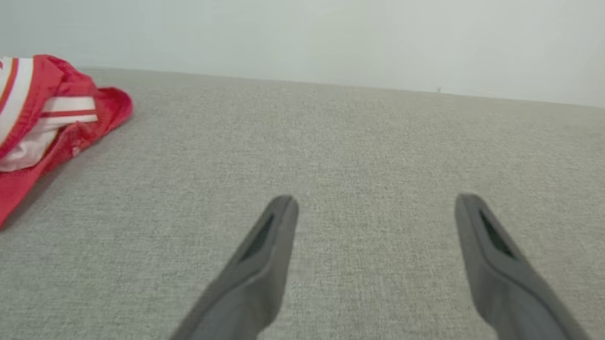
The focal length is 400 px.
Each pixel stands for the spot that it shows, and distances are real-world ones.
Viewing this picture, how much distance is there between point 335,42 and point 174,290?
1.761 ft

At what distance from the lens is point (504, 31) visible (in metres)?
0.624

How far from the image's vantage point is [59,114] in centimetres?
26.8

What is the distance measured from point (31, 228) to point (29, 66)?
0.343ft

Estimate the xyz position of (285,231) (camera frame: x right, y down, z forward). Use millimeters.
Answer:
(-4, 14, 94)

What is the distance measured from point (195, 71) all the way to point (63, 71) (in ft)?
1.366

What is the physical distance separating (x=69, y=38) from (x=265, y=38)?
0.985 ft

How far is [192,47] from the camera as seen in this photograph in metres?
0.661

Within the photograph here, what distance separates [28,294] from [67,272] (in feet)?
0.055

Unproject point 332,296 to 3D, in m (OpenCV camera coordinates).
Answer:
(0.014, 0.060, 0.192)

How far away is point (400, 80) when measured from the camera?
0.681m

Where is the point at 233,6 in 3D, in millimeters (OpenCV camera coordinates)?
(-106, -252, 619)

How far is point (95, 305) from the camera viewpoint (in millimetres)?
189

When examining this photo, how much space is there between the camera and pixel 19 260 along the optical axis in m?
0.208

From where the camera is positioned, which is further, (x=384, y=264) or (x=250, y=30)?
(x=250, y=30)

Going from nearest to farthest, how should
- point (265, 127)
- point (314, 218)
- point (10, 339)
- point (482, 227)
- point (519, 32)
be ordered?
point (482, 227), point (10, 339), point (314, 218), point (265, 127), point (519, 32)

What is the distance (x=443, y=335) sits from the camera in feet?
0.579

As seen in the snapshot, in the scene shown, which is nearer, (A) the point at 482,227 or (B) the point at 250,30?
(A) the point at 482,227

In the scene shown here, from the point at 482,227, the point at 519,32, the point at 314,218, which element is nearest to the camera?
the point at 482,227

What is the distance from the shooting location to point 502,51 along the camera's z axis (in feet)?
2.119

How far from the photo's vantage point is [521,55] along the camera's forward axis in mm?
648

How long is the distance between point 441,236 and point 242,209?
0.377 ft

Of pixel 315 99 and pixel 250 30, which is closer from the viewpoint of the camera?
pixel 315 99
